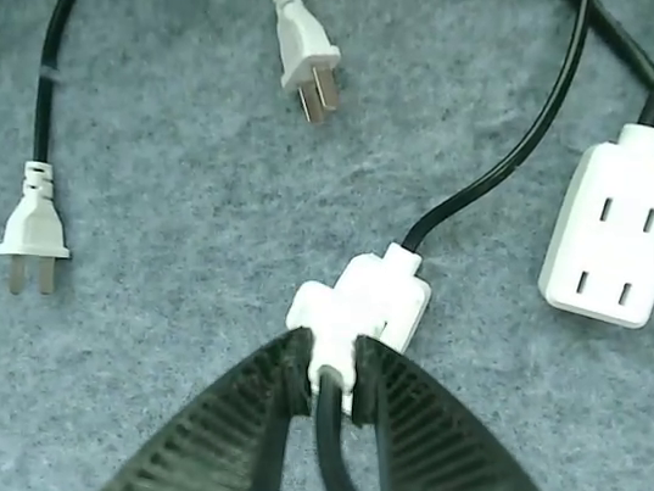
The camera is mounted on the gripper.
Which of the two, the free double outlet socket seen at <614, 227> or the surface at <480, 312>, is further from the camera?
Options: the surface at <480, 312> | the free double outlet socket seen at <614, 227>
the surface at <480, 312>
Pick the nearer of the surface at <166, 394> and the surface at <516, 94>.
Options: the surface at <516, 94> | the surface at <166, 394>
the surface at <516, 94>
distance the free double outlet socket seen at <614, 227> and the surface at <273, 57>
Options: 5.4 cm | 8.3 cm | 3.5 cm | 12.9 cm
12.9 cm
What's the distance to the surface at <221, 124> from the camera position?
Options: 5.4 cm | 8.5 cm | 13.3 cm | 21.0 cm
21.0 cm
